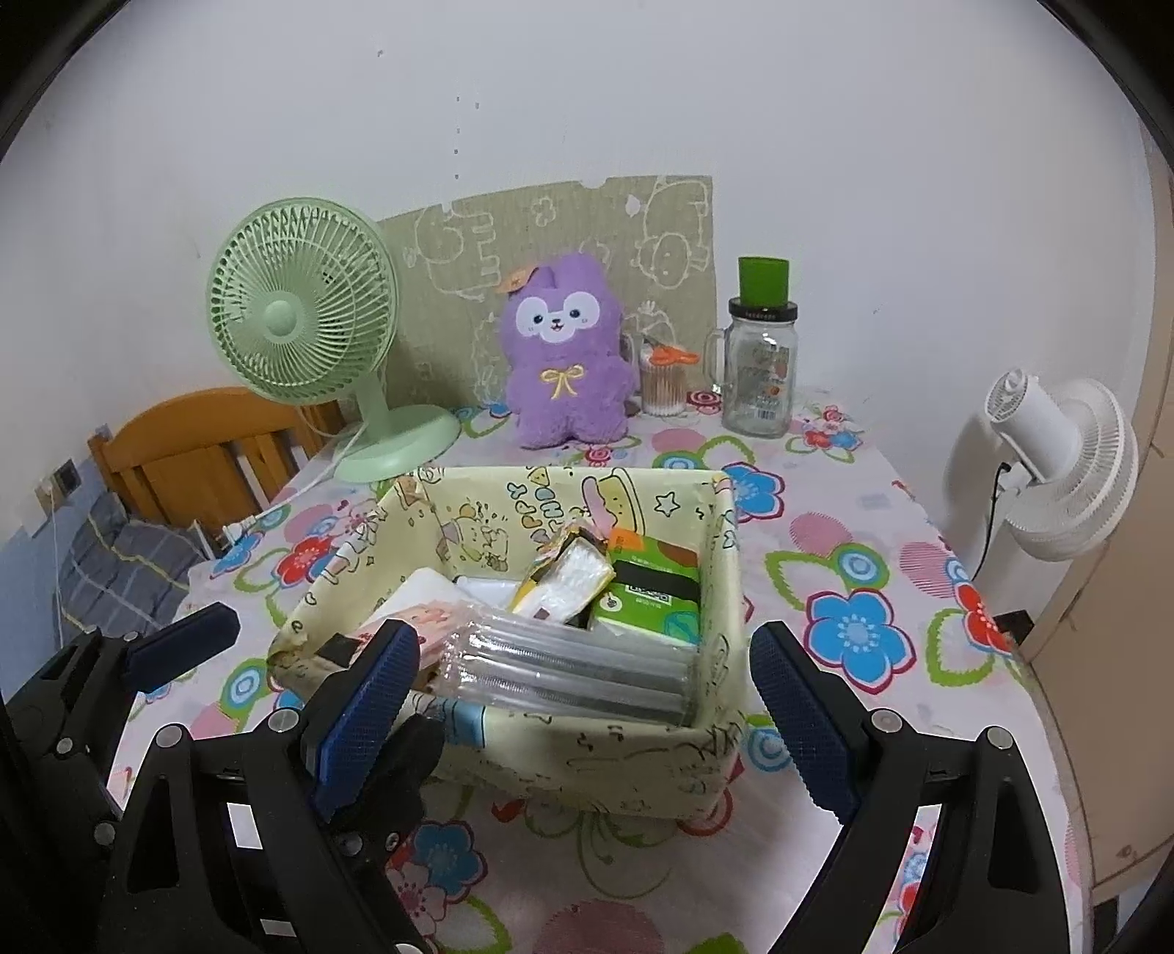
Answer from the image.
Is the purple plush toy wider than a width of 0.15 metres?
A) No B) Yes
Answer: A
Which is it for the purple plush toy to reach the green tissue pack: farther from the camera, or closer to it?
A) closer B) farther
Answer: A
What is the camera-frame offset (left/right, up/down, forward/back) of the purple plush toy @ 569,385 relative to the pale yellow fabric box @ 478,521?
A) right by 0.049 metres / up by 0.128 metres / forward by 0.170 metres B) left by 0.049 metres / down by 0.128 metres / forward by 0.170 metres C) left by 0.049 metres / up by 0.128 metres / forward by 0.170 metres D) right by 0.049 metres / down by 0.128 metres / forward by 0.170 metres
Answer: A
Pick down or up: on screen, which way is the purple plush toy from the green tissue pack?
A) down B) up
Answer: B
